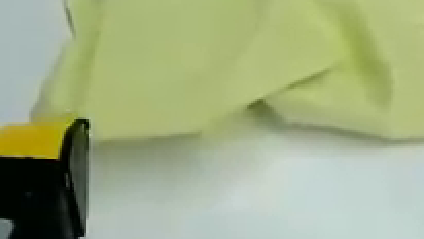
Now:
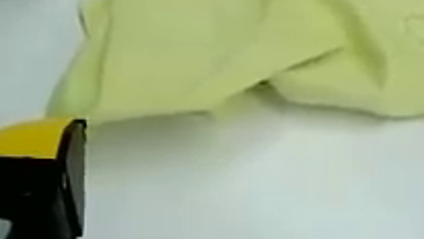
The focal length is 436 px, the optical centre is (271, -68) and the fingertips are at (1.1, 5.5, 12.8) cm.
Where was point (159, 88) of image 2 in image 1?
[146, 104]
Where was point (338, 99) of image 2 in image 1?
[339, 120]
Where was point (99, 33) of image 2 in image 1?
[87, 34]
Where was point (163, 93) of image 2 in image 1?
[152, 105]
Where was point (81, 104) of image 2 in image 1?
[66, 110]
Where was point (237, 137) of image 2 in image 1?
[231, 159]
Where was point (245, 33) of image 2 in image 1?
[243, 40]
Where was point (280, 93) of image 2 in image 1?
[277, 113]
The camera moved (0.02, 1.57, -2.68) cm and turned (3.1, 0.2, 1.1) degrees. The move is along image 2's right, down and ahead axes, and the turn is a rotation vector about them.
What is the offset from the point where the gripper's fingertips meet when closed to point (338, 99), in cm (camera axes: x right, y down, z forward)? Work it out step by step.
Match in image 1: (339, 120)
Lens distortion: large, but it mostly cancels out here
Without the rotation = (339, 120) rotated by (-3.1, -0.2, -1.1) degrees = (343, 147)
Parallax in y = 147 - 99 = 48 px
Pixels from centre = 147 - (-68) = 215 px
Depth = (focal length · move down - pixels from centre · move ahead) / parallax = (436 · 1.57 - 215 · (-2.68)) / 48 = (684.52 - (-576.2)) / 48 = 1260.72 / 48 = 26.3 cm
Right of the camera ≈ 4.3 cm
Down from the camera ≈ 10.7 cm
From the fingertips = (right, down, depth) - fingertips = (4.3, 10.7, 26.3) - (1.1, 5.5, 12.8) = (3.2, 5.2, 13.5) cm
Between the fingers? no
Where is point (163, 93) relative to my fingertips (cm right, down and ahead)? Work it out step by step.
Match in image 1: (152, 105)
Lens distortion: too large to triangulate
Depth by eye ≈ 23.0 cm
Right of the camera ≈ -6.1 cm
Down from the camera ≈ 9.2 cm
From the fingertips = (right, down, depth) - fingertips = (-6.1, 9.2, 23.0) - (1.1, 5.5, 12.8) = (-7.2, 3.7, 10.2) cm
Between the fingers? no
